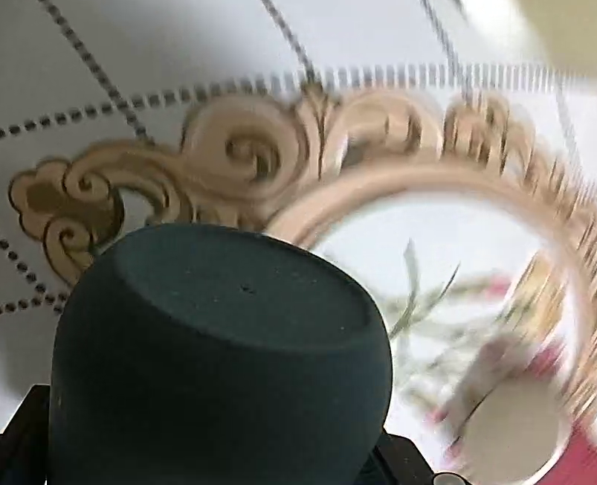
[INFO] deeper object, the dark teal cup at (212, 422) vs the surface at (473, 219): the surface at (473, 219)
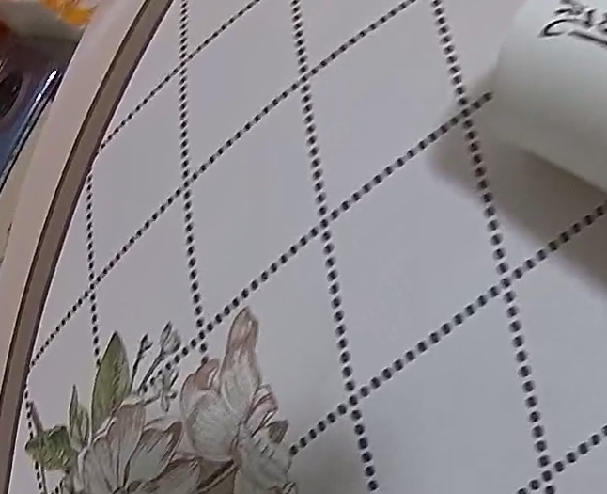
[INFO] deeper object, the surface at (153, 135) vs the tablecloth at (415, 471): the surface at (153, 135)
